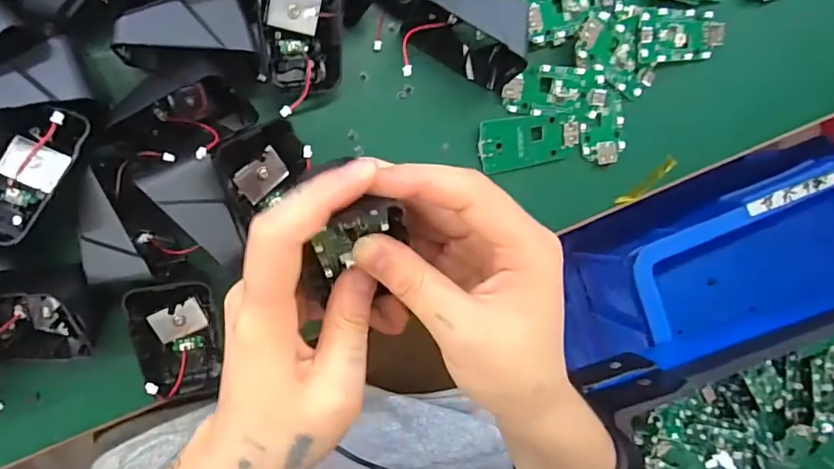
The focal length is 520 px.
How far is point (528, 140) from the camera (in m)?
0.318
